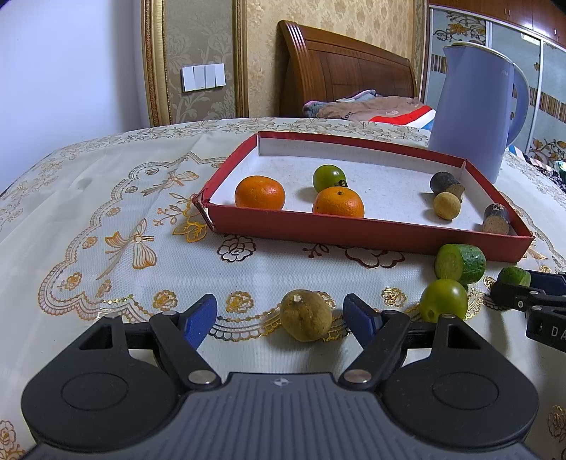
Between the green tomato at (329,178) and the wooden headboard at (347,71), the more distant from the lens is the wooden headboard.
Depth comparison of the brownish-yellow fruit at (306,315) and the cream embroidered cloth at (106,219): the farther is the cream embroidered cloth.
The distance between the lens and pixel (469,314) is 155 millimetres.
The camera depth at the red tray at (368,232) is 197 millimetres.
